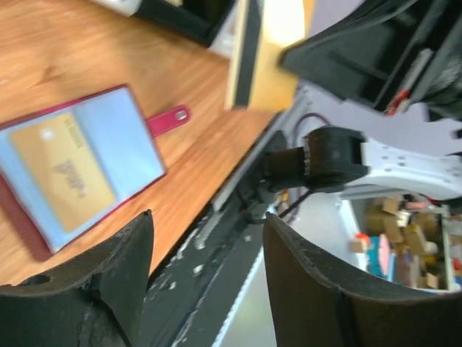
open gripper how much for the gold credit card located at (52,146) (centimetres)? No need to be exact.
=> 5 cm
